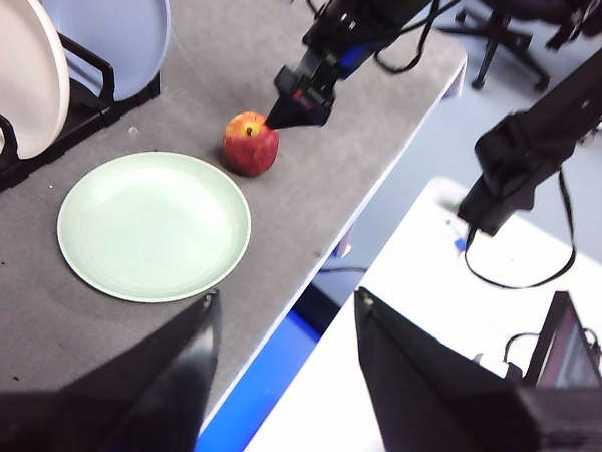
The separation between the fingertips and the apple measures 431 mm.
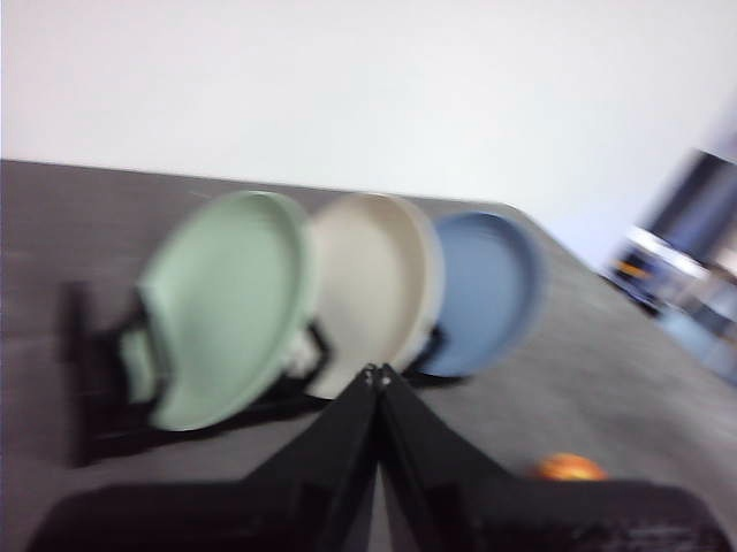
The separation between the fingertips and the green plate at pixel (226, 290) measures 339 mm.
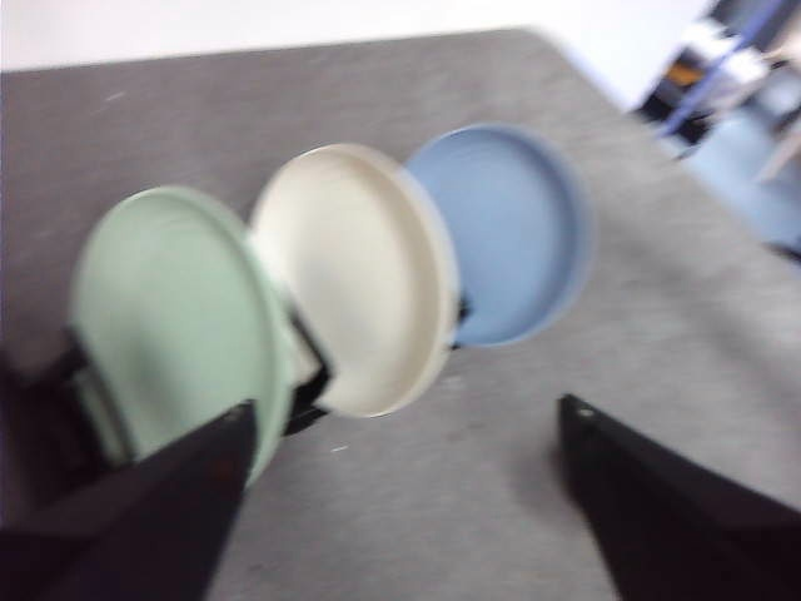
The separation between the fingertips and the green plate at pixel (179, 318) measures 289 mm.
